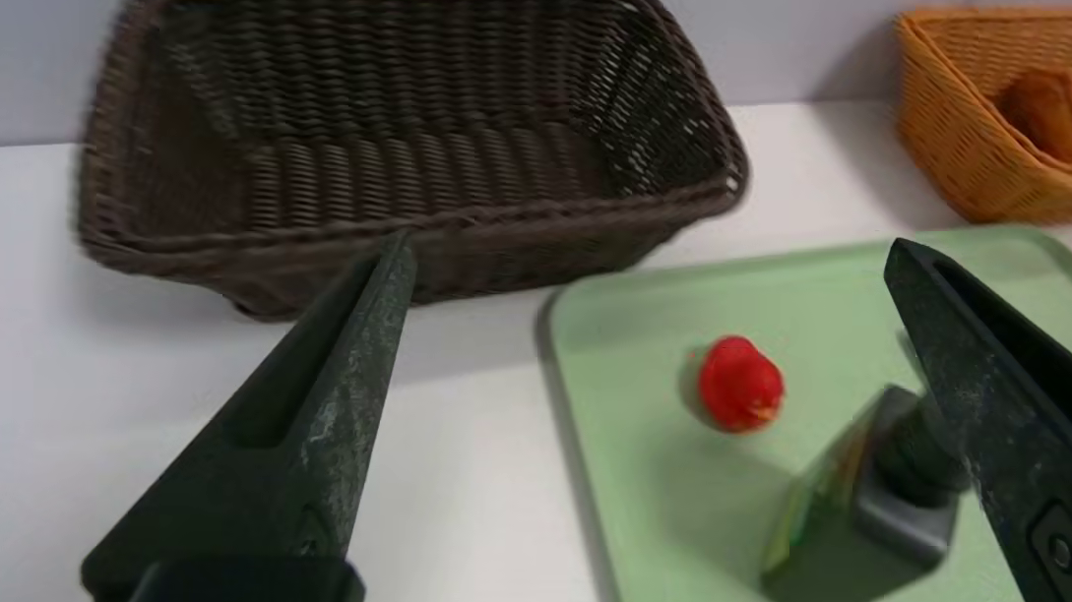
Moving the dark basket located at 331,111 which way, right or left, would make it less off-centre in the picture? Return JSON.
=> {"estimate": "right"}
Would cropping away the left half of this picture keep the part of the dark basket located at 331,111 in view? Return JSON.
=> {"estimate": "no"}
